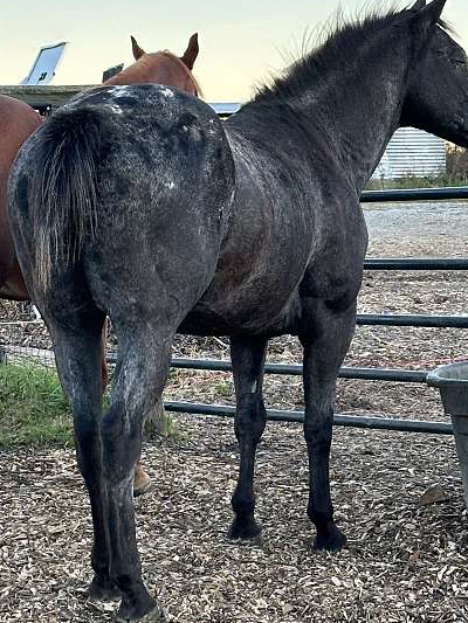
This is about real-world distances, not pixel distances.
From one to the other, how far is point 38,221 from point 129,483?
32.0 inches

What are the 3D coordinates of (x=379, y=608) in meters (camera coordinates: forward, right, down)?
(3.40, 0.47, 0.95)

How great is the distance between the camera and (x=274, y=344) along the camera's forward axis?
7695mm

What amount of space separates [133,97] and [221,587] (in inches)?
65.6

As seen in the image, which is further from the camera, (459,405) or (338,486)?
(338,486)

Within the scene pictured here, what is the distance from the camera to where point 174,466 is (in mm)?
5185

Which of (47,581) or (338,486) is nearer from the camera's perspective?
(47,581)

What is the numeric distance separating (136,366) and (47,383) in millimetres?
3033

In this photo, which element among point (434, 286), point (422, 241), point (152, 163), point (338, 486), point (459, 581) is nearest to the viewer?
point (152, 163)

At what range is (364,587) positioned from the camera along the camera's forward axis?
360 cm

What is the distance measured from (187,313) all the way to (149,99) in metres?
0.68

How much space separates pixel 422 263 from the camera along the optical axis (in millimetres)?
5265

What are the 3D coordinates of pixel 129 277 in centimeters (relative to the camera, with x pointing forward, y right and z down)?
(302, -30, -10)

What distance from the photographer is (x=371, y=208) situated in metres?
18.8

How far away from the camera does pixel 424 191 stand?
5.36 meters

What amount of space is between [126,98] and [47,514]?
2.00 metres

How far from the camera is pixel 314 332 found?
156 inches

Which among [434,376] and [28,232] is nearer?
[28,232]

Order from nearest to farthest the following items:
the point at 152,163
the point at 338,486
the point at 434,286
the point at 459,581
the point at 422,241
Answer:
the point at 152,163 → the point at 459,581 → the point at 338,486 → the point at 434,286 → the point at 422,241

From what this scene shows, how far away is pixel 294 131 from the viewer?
4051mm

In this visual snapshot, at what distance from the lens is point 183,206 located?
10.1ft

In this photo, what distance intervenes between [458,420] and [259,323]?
80 cm

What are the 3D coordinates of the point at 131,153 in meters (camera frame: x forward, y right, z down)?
(3.01, -0.29, -0.45)
